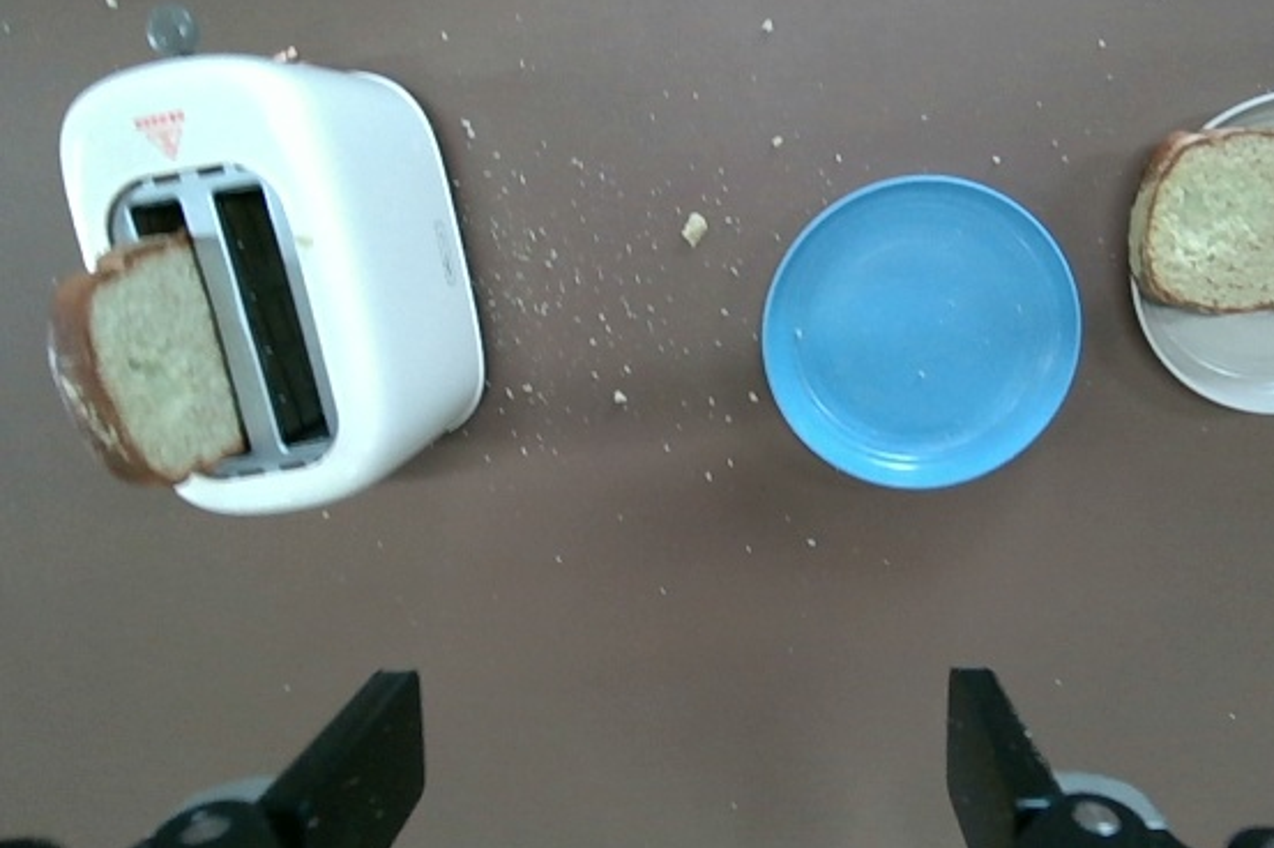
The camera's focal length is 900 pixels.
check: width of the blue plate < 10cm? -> Nope
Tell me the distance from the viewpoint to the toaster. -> Approximately 41.0cm
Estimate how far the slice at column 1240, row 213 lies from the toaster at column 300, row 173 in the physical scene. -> Approximately 51.0cm
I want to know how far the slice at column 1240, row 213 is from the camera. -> Approximately 52.3cm
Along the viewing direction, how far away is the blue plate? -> Approximately 56.9cm
